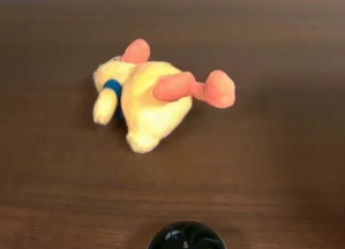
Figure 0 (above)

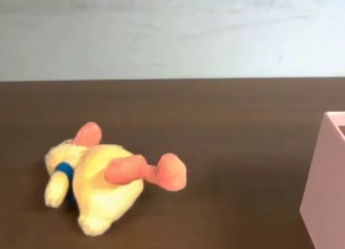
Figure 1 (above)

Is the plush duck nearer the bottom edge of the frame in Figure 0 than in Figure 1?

no

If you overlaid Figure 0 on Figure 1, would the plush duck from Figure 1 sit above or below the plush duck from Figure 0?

below

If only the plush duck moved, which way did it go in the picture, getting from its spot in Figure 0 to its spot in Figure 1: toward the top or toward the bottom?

toward the bottom

